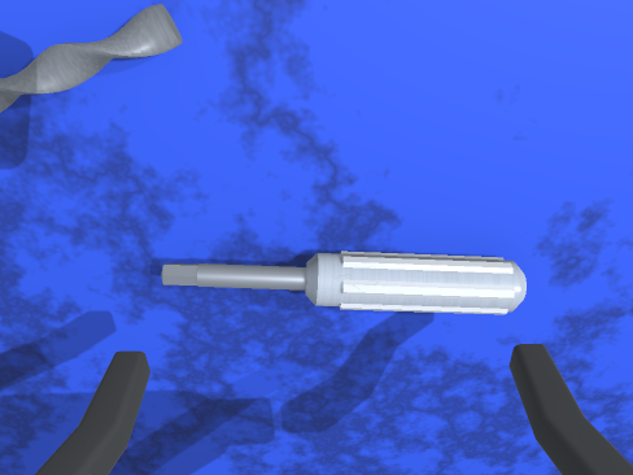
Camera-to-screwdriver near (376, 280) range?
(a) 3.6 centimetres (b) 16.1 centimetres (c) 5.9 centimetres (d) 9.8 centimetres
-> b
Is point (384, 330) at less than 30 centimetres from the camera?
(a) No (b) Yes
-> b
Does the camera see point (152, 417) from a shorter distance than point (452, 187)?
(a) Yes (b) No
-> b
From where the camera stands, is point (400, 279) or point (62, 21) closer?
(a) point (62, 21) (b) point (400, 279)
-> a
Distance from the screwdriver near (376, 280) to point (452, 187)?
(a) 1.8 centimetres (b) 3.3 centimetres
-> b
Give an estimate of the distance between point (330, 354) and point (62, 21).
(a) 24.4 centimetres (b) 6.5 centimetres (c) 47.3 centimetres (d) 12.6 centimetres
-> d
